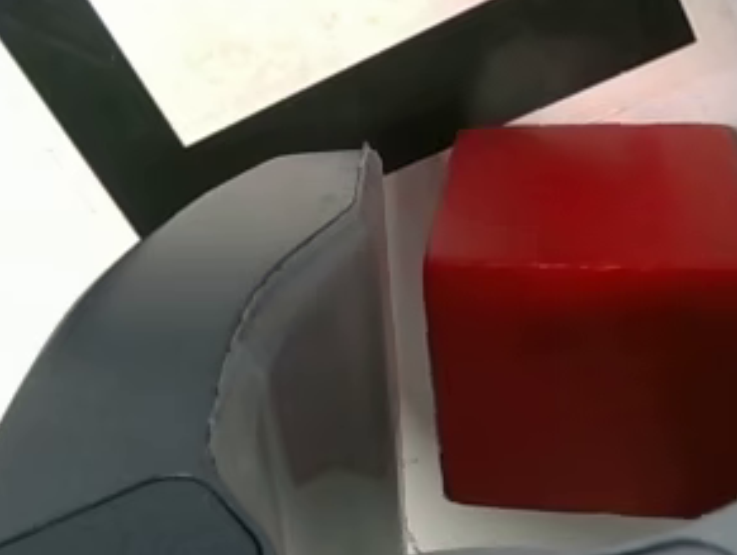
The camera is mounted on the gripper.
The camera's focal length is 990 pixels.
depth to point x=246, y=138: 16.0 cm
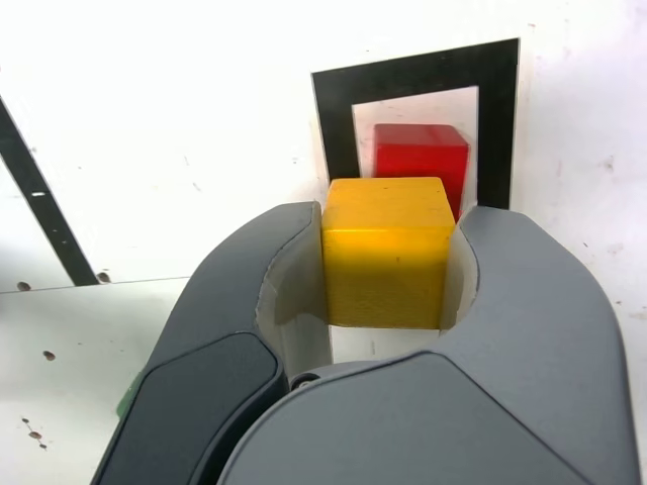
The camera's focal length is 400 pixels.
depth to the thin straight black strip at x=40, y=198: 24.2 cm
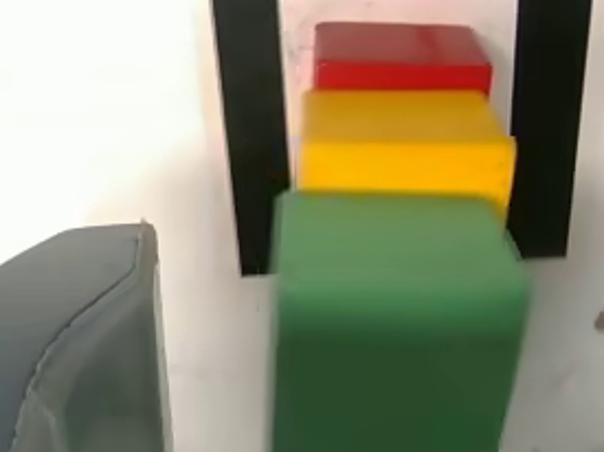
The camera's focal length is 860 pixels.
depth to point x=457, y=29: 23.9 cm
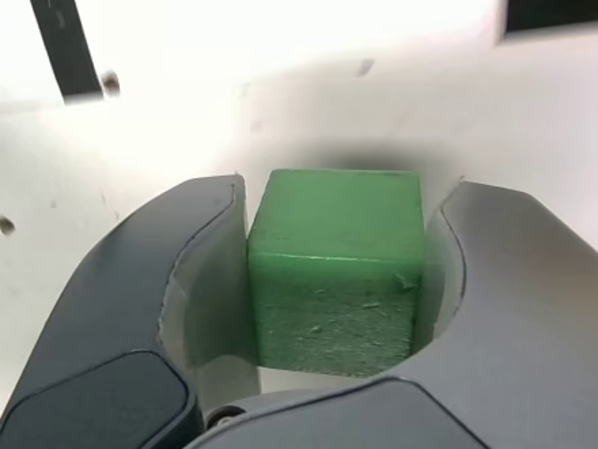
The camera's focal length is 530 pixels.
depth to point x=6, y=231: 27.2 cm
